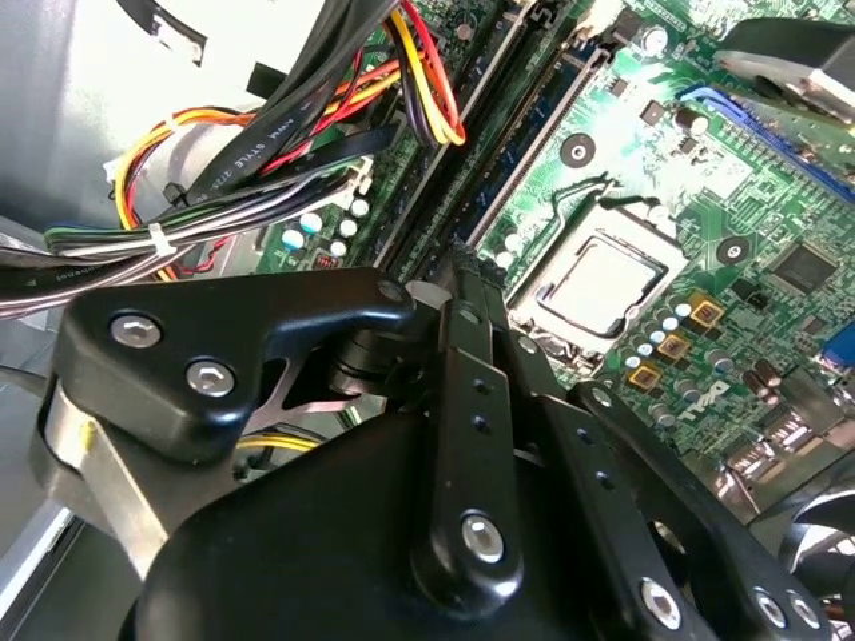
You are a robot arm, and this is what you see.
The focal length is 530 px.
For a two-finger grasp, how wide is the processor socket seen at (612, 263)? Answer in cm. around 5.5 cm
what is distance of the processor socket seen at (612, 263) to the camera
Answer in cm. around 19.7 cm
